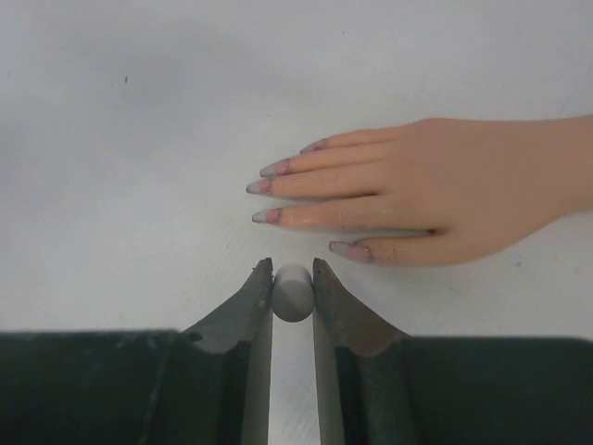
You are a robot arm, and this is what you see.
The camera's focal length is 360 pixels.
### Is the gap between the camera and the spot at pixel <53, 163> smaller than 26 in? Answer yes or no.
Yes

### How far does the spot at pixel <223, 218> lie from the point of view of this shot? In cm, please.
It's about 24.5 cm away.

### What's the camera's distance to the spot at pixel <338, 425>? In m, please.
0.067 m from the camera.

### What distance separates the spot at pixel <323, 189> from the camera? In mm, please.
212 mm, roughly.

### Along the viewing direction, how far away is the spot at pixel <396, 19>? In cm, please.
Maybe 25.7 cm.

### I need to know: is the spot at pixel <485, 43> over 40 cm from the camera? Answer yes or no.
No

